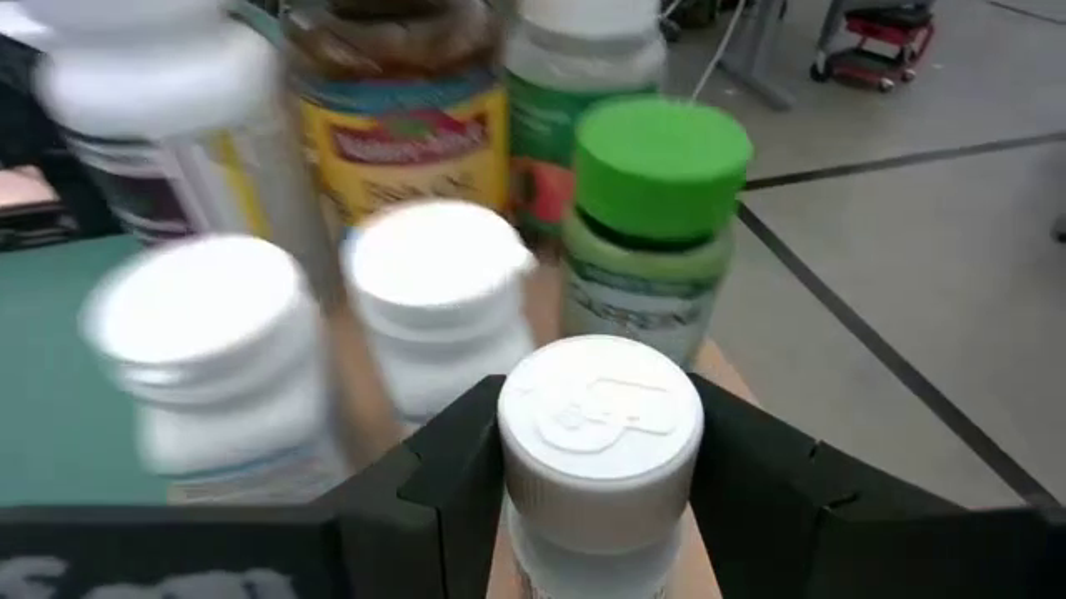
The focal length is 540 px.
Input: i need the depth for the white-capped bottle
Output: 8.5 cm
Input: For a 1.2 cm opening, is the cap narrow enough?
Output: no
